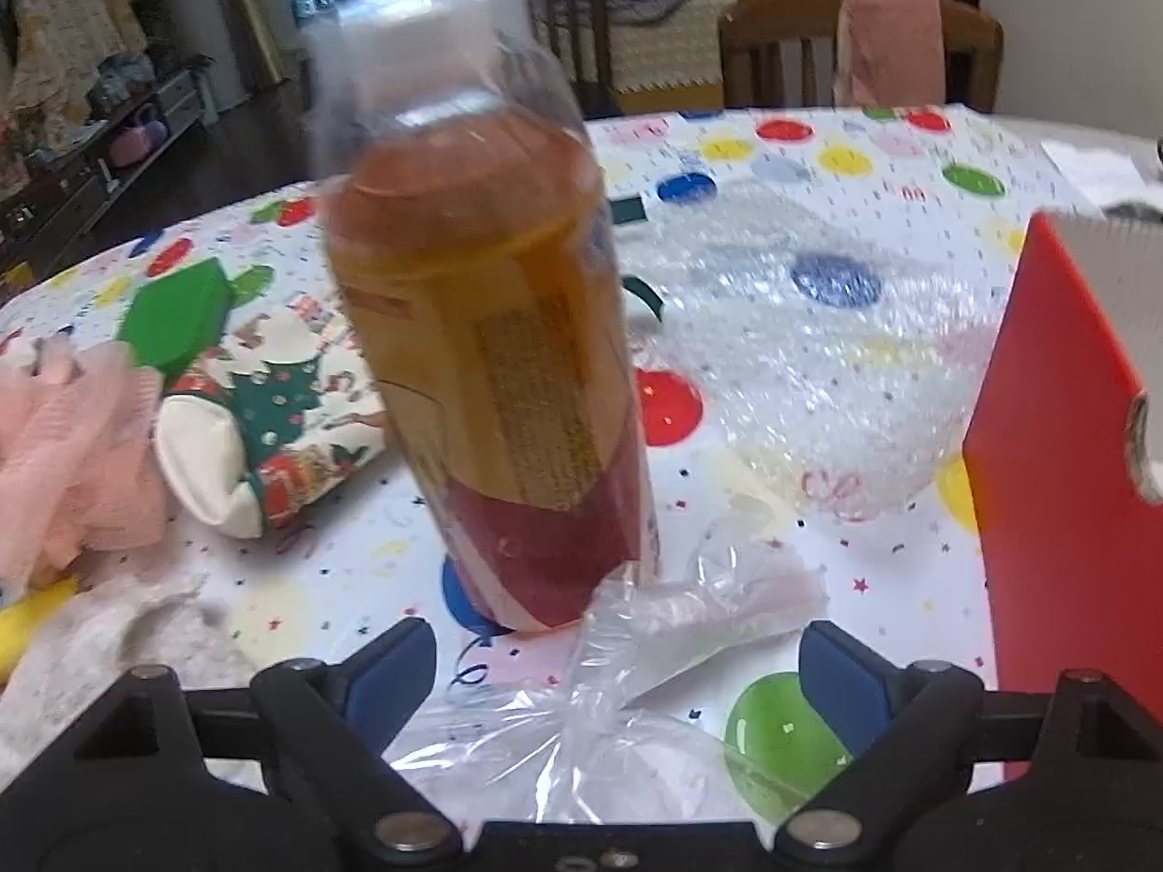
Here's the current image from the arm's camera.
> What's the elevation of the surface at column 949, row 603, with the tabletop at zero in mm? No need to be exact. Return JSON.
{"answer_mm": 0}
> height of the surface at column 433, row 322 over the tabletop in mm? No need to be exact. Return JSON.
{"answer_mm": 120}
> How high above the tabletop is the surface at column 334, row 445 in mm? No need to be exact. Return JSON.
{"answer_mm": 30}
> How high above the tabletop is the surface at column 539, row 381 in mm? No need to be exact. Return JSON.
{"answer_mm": 100}
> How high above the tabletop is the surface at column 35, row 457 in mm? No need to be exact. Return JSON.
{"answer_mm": 81}
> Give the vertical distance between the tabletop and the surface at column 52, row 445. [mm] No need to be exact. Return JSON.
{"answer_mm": 80}
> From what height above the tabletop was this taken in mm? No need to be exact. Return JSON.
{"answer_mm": 197}
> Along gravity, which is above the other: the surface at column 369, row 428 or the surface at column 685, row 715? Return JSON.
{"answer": "surface at column 369, row 428"}
